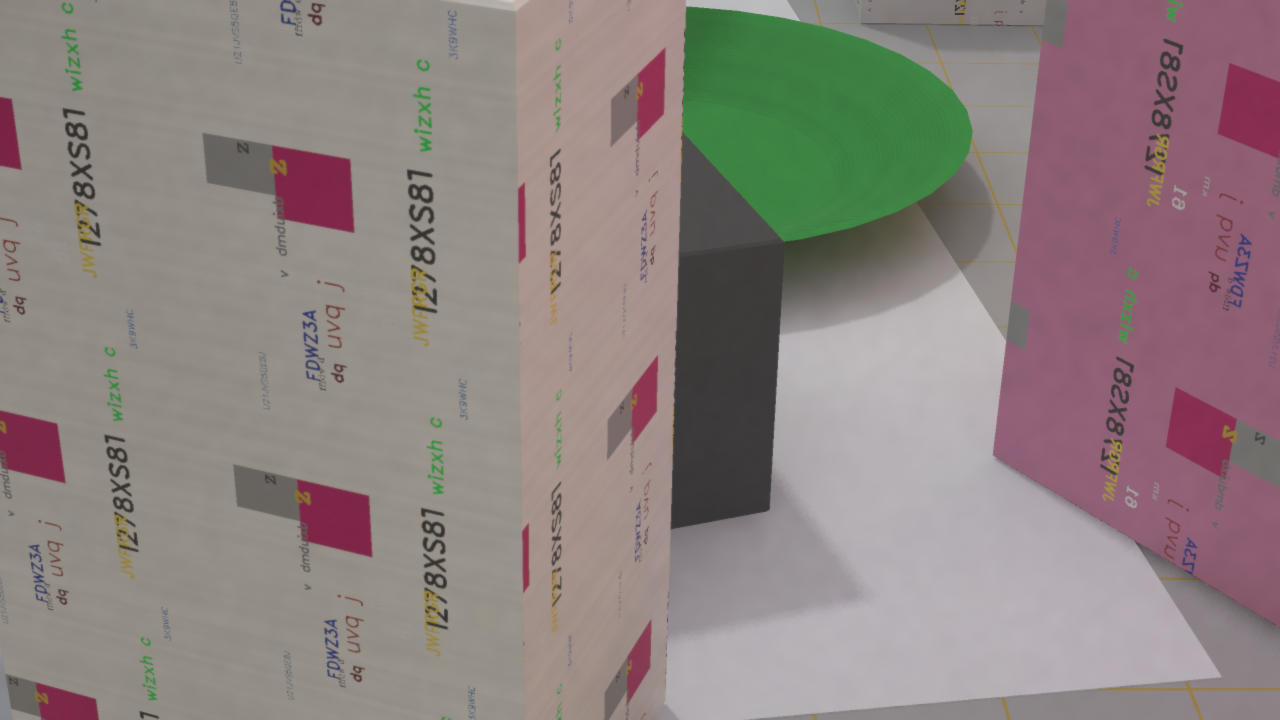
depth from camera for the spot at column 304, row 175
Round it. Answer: approx. 28 cm
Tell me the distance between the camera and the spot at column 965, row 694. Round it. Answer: approx. 40 cm
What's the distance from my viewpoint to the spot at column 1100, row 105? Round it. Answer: approx. 41 cm
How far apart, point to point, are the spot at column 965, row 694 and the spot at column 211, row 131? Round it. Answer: approx. 19 cm
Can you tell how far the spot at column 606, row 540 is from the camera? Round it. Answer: approx. 34 cm
